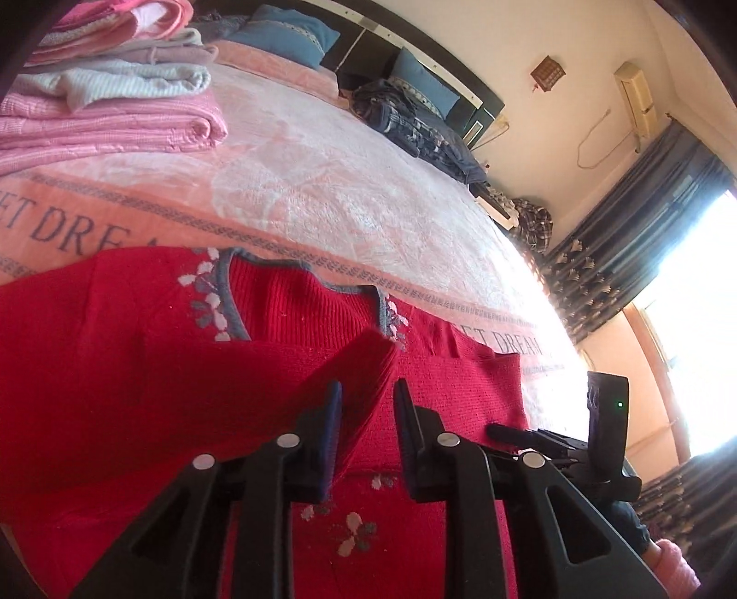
Is the spot at pixel (583, 460) out past 90 mm from the camera?
Yes
Is the spot at pixel (255, 245) out past 100 mm from the camera?
Yes
Is the spot at pixel (541, 135) out past 800 mm from the camera?
Yes
Is the spot at pixel (278, 403) out past 99 mm from the camera?
Yes
Is the spot at pixel (343, 75) out past 800 mm from the camera?
Yes
Is the spot at pixel (569, 196) out past 3000 mm from the camera?
No
